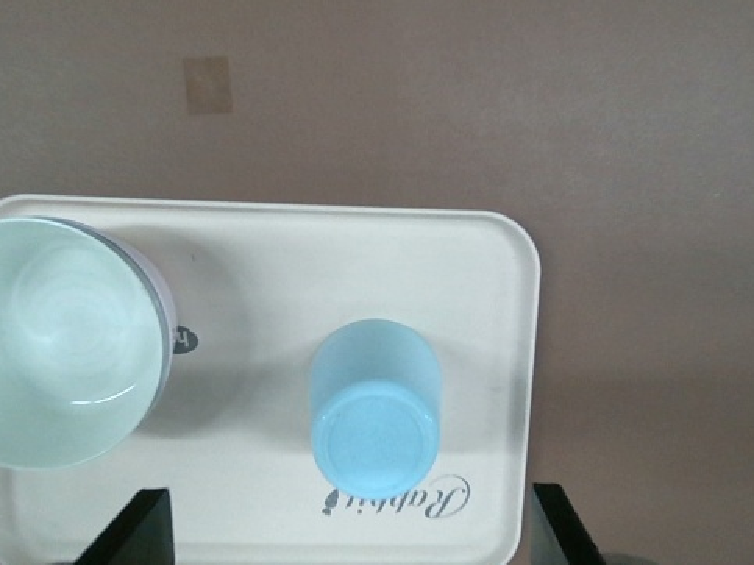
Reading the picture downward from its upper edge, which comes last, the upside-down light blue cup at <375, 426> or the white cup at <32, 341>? the upside-down light blue cup
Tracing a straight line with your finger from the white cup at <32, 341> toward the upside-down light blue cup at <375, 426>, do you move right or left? right
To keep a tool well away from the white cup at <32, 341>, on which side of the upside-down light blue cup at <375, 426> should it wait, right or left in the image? right
